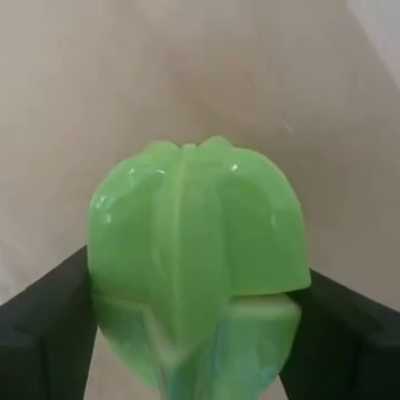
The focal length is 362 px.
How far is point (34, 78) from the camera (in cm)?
11.8
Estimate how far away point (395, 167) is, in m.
0.11
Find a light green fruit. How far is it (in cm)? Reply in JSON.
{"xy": [195, 250], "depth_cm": 7.2}
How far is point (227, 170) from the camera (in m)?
0.07
